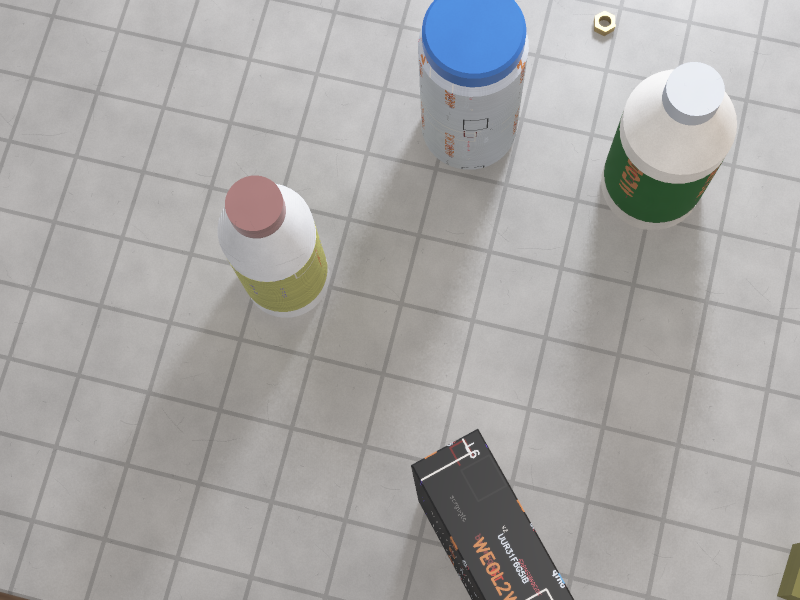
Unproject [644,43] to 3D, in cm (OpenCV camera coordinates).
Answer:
(15.8, -16.5, 81.1)

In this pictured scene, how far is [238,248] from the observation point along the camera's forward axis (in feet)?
2.191

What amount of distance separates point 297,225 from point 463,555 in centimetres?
20.6

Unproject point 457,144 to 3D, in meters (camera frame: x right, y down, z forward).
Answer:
(0.034, -0.093, 0.749)

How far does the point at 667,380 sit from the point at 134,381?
323 mm

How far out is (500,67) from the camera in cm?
66.0

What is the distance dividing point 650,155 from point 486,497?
0.740 ft

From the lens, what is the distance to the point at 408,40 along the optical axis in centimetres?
81.7

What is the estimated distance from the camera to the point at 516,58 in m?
0.663

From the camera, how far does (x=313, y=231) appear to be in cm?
68.4

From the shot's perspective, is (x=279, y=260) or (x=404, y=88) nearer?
(x=279, y=260)

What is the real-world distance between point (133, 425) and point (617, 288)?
306 mm

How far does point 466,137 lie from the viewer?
2.412 feet

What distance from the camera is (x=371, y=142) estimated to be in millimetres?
800

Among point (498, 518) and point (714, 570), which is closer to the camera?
point (498, 518)

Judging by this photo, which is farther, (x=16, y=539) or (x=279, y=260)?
(x=16, y=539)

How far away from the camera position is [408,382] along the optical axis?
76.1 centimetres

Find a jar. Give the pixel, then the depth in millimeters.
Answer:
(471, 79), 662 millimeters
